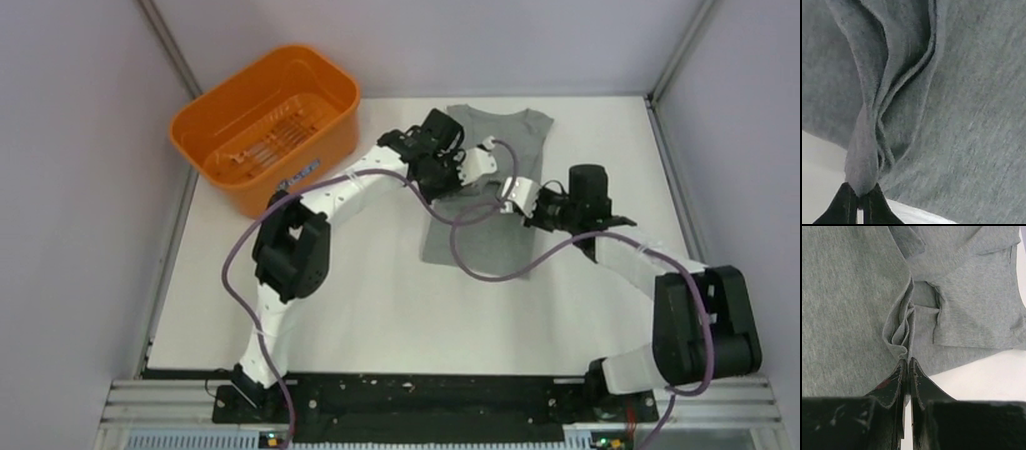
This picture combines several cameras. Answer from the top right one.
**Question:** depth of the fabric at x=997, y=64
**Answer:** 18.1 cm

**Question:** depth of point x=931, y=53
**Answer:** 16.6 cm

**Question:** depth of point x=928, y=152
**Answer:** 18.7 cm

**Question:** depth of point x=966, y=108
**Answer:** 18.5 cm

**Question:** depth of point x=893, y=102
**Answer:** 16.8 cm

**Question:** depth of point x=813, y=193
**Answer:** 22.8 cm

